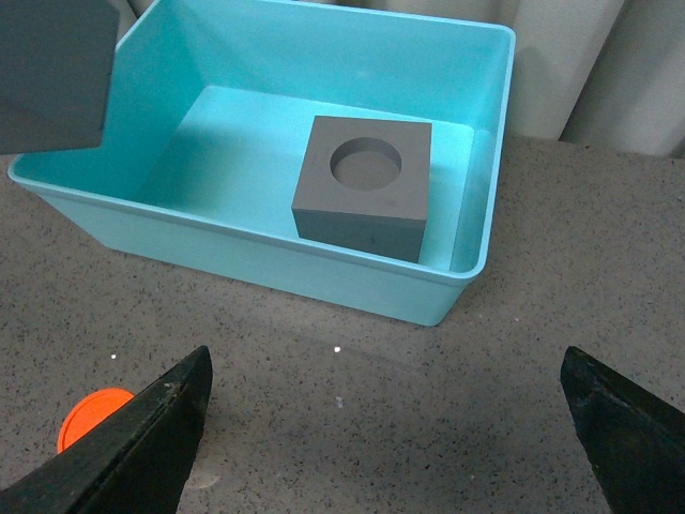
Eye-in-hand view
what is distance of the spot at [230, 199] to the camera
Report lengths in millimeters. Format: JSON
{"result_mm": 393}
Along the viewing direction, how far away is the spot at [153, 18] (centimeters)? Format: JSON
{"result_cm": 38.5}
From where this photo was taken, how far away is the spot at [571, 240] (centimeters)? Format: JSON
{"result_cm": 35.6}
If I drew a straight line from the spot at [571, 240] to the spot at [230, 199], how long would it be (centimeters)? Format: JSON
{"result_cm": 30.0}
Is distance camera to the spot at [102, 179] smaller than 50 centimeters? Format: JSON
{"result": true}
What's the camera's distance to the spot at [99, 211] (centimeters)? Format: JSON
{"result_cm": 29.3}
